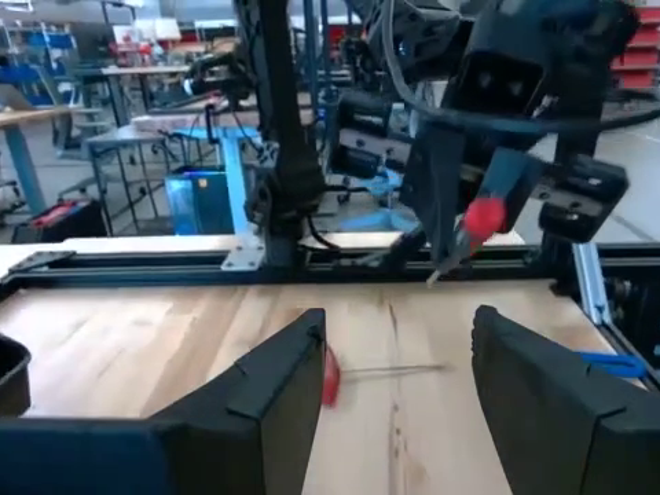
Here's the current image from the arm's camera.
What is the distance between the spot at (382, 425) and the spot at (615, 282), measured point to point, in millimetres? 404
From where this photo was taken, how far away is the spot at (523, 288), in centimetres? 55
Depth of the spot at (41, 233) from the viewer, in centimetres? 218
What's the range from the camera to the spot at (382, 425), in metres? 0.36
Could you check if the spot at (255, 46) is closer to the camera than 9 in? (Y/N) N.
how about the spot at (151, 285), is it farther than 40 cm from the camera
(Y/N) Y.
